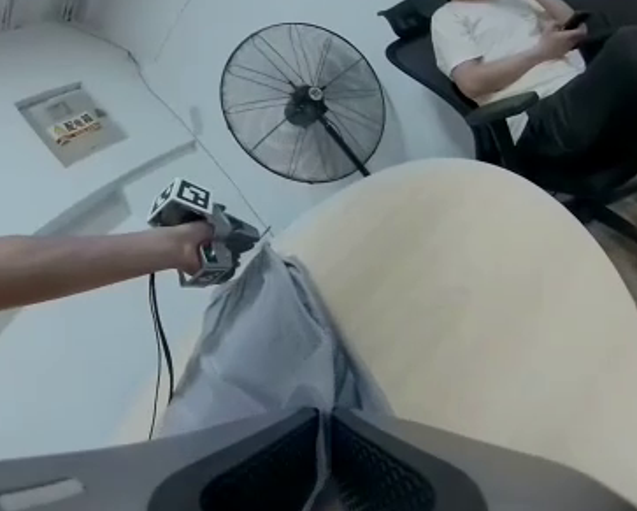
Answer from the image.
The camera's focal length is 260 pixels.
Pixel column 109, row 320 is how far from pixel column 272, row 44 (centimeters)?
140.9 cm
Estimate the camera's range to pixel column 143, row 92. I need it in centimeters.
145.3 cm
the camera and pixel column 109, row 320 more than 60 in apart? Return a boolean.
false
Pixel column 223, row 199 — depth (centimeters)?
164.4 cm
